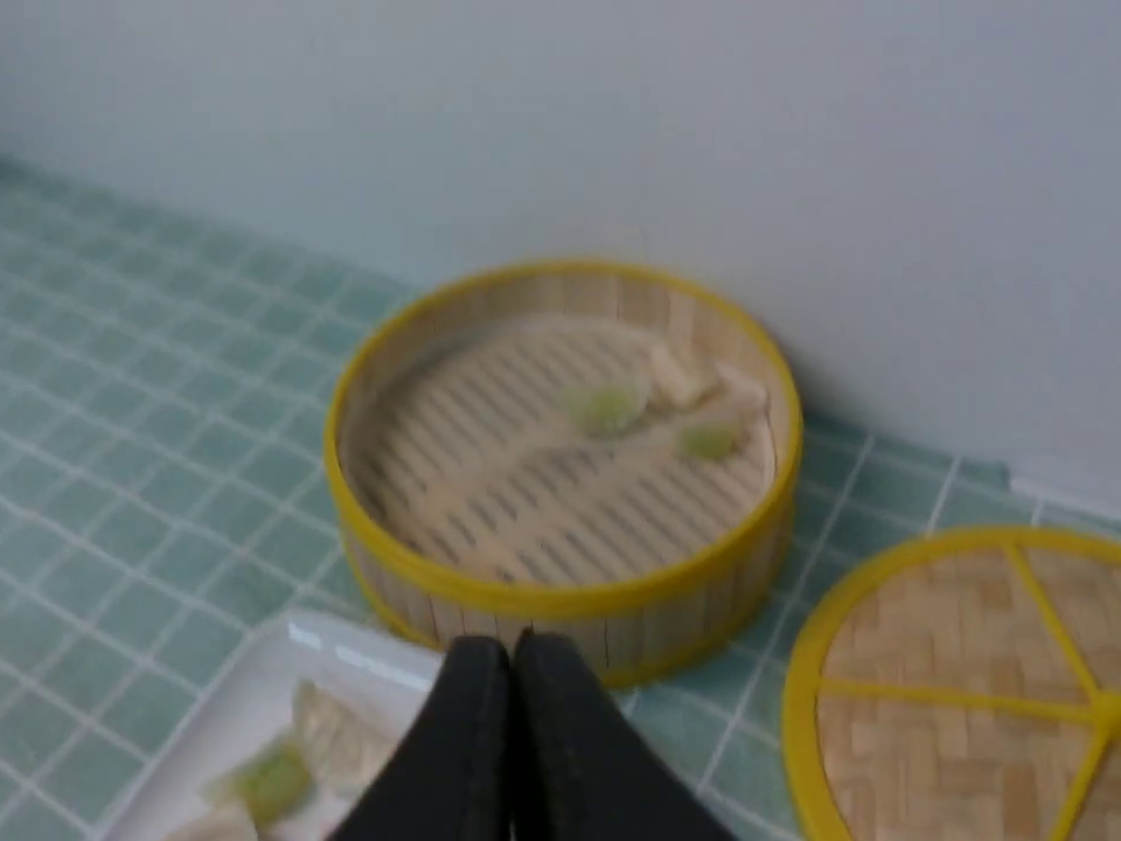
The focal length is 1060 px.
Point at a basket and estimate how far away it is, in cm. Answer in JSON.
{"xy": [564, 595], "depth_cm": 48.2}
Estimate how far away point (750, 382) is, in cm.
59.9
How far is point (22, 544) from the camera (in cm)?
59.1
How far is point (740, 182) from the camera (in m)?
0.571
